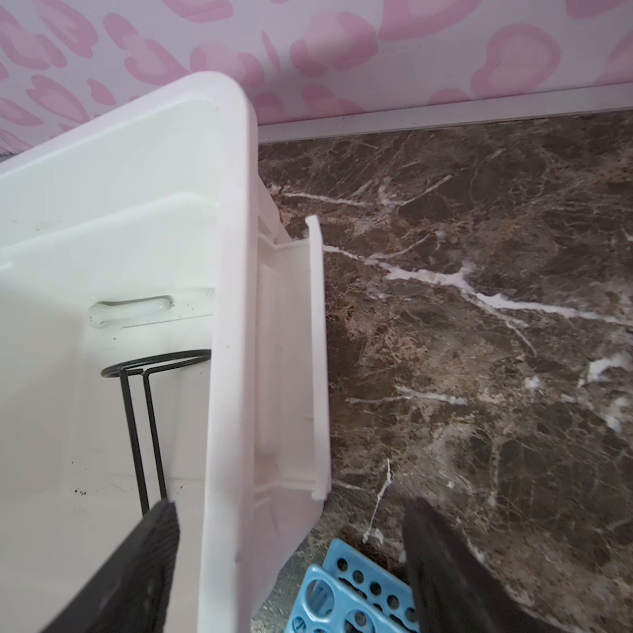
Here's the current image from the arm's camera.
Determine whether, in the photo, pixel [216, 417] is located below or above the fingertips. In the photo, pixel [216, 417] is above the fingertips.
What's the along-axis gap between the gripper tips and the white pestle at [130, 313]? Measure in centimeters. Looks like 27.2 centimeters.
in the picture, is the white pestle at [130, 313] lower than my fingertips No.
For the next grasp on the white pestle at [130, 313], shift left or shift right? Hmm, left.
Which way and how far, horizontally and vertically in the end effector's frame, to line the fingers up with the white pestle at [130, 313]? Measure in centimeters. It's 15.9 centimeters left and 7.4 centimeters down in the gripper's frame.
